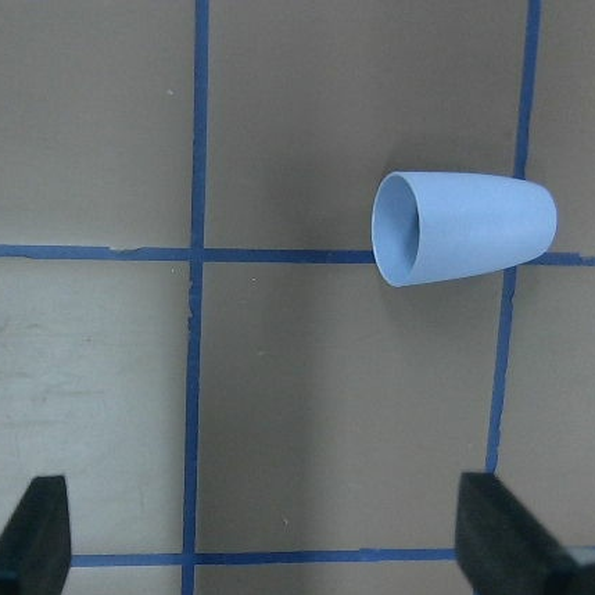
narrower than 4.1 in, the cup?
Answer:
yes
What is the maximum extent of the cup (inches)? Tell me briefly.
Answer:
5 in, roughly.
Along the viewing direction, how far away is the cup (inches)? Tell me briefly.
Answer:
It's 16 in away.
